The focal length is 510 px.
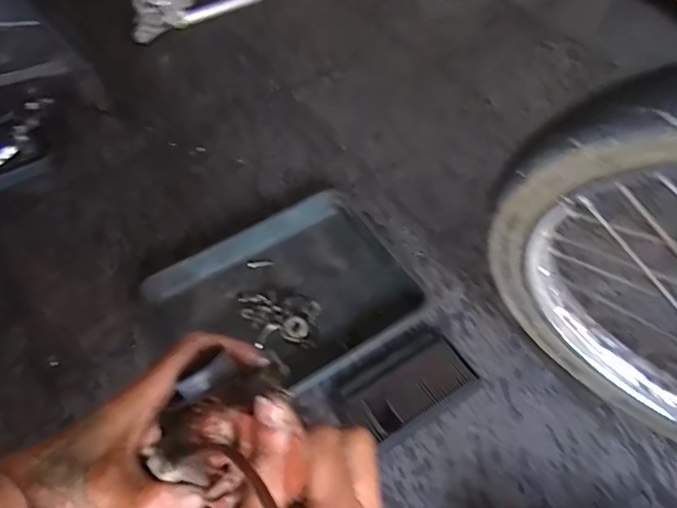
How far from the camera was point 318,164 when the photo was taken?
903mm

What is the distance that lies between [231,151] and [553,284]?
0.618 meters

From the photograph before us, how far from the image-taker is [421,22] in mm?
1173

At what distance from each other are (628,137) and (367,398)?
1.466ft

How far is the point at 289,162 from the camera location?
2.987 feet

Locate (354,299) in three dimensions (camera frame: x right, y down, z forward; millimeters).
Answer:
(24, 67, 749)

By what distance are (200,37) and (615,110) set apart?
3.494 ft

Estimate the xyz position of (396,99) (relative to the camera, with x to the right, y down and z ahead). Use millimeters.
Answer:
(116, -309, 1012)

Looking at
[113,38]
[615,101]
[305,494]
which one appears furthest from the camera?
[113,38]

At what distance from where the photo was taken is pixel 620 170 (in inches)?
14.14

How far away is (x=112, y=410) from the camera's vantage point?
288 millimetres

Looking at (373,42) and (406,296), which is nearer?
(406,296)

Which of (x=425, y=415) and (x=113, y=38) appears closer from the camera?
(x=425, y=415)

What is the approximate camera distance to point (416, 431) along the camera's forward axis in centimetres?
64.4

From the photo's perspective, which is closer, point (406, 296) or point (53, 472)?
point (53, 472)

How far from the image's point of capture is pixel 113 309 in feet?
2.463

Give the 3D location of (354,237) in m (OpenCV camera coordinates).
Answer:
(0.025, -0.026, 0.815)

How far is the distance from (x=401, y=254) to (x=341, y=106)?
38.1cm

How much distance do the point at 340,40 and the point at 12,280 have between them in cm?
74.5

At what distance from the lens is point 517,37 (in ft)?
3.427

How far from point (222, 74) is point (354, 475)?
1.016 meters

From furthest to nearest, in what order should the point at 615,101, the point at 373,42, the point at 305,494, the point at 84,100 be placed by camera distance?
the point at 373,42
the point at 84,100
the point at 615,101
the point at 305,494

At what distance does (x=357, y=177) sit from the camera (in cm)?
89.5
